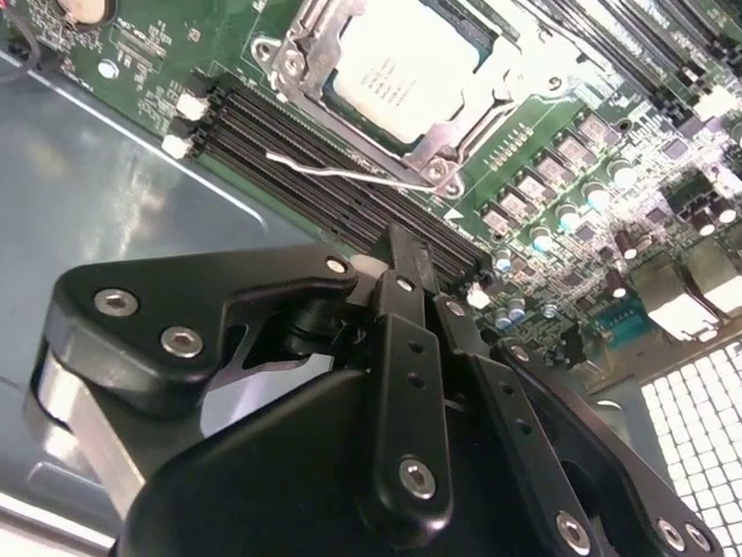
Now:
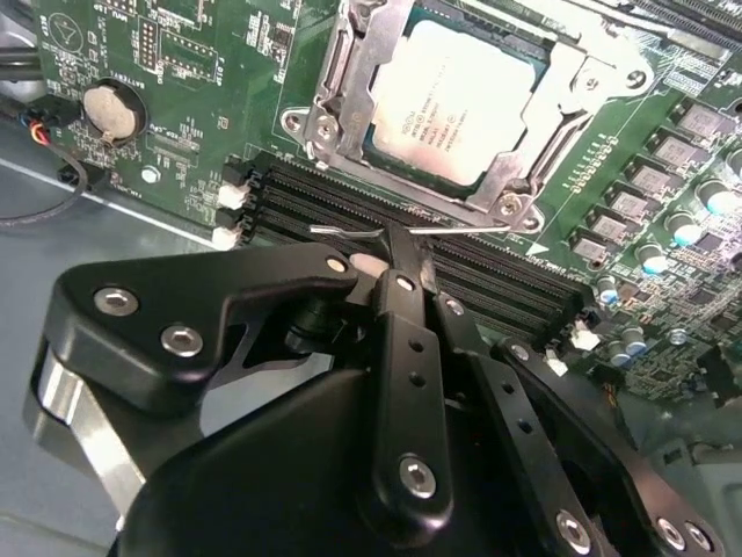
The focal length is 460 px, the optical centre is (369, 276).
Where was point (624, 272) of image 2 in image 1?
[519, 247]
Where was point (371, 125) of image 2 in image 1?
[334, 70]
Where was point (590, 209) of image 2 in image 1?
[502, 187]
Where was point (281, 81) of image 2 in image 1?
[259, 9]
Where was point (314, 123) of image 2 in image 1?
[283, 56]
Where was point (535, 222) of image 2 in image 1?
[456, 189]
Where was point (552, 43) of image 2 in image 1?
[496, 36]
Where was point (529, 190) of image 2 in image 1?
[456, 159]
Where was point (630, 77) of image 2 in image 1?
[550, 81]
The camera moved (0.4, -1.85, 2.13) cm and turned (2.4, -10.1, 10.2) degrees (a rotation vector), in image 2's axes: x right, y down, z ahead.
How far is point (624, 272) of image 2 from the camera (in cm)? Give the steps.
Match in image 1: (519, 247)
Lens distortion: small
Corrected for the turn = (519, 247) rotated by (-2.4, 10.1, -10.2) degrees = (608, 229)
Shift in y = 229 - 272 = -43 px
Pixels from centre = 229 - 276 = -47 px
Depth = (focal length * move down - pixels from centre * move ahead) / shift = (460 * (-1.85) - (-47) * 2.13) / (-43) = (-851 - (-100.11)) / (-43) = -750.89 / (-43) = 17.5 cm
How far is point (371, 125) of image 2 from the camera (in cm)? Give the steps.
Match in image 1: (334, 70)
Lens distortion: small
Corrected for the turn = (334, 70) rotated by (-2.4, 10.1, -10.2) degrees = (381, 96)
Shift in y = 96 - 125 = -29 px
Pixels from centre = 96 - 276 = -180 px
Depth = (focal length * move down - pixels from centre * move ahead) / shift = (460 * (-1.85) - (-180) * 2.13) / (-29) = (-851 - (-383.4)) / (-29) = -467.6 / (-29) = 16.1 cm
